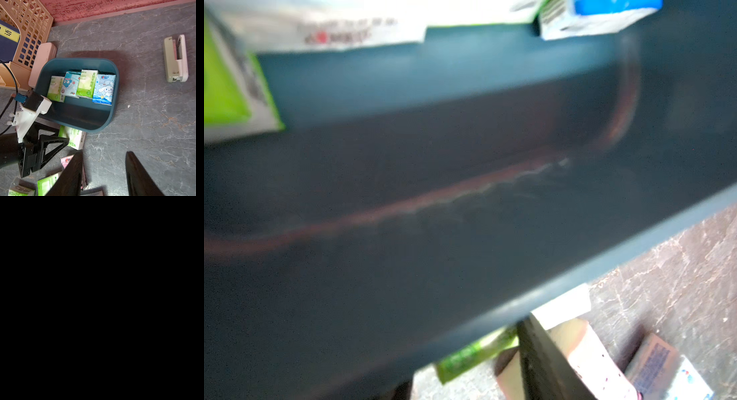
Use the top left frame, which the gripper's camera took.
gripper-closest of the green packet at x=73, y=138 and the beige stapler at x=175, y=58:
The green packet
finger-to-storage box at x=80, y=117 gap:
9.1in
